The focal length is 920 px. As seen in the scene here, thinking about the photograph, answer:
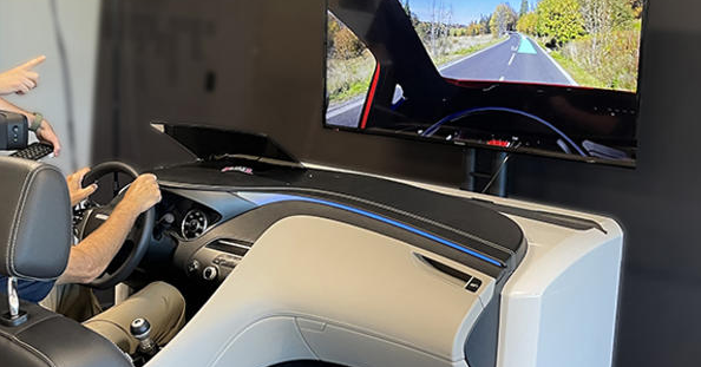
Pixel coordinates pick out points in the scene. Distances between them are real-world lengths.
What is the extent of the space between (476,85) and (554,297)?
0.81 m

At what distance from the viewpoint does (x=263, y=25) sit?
3.60 metres

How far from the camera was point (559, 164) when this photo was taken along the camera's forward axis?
3.04 m

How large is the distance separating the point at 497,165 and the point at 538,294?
2.77 ft

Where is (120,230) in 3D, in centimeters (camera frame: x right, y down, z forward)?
(-51, 10, 201)

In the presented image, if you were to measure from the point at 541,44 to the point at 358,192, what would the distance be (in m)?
0.65

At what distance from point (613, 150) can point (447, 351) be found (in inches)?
32.1

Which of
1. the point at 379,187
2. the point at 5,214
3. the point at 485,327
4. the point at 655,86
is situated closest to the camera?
the point at 5,214

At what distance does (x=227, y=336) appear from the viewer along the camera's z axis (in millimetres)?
2134

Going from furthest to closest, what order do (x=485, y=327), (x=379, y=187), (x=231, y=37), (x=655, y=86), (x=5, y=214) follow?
(x=231, y=37)
(x=655, y=86)
(x=379, y=187)
(x=485, y=327)
(x=5, y=214)

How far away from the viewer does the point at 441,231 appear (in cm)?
203

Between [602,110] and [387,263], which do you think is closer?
[387,263]

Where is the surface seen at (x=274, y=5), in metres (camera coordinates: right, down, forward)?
(-0.29, -0.69, 3.55)

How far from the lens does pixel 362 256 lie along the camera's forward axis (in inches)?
80.6

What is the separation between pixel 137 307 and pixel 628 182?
1.58 meters

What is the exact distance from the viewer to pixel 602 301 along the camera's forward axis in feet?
7.14

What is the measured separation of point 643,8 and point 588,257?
0.64m

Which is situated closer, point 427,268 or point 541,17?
point 427,268

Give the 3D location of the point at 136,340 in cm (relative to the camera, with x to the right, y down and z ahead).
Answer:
(-50, 37, 214)

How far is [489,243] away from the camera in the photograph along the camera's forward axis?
1.99 metres

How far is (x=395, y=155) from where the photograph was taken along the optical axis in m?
3.34

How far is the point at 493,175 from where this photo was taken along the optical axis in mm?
2730

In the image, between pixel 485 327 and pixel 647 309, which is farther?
pixel 647 309
